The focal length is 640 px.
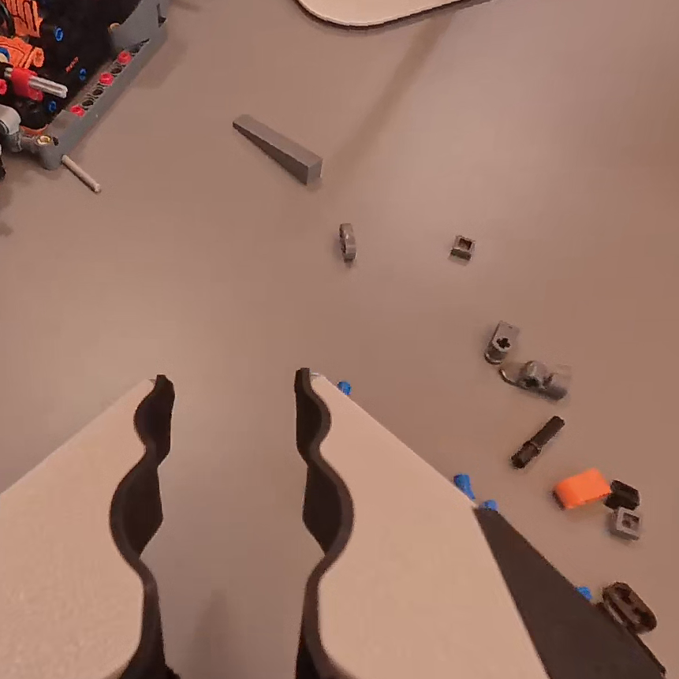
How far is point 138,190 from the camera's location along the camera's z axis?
26.7 centimetres

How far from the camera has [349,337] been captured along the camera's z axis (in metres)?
0.24

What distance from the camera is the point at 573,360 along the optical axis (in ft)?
0.81

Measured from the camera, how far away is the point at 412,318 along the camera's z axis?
0.25 metres

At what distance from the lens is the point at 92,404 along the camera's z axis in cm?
20.8

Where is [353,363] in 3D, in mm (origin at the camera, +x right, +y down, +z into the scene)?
(3, 11, 233)

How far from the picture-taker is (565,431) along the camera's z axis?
0.750 ft

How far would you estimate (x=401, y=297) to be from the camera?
253mm

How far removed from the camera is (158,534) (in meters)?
0.19

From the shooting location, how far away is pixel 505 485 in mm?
214
